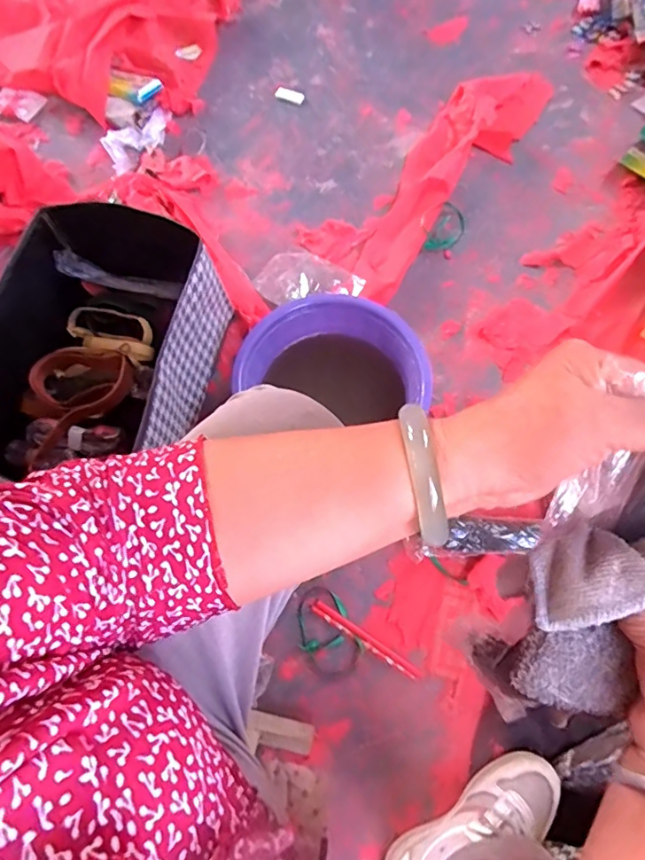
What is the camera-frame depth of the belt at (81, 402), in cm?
81.7
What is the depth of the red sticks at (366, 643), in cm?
75.6
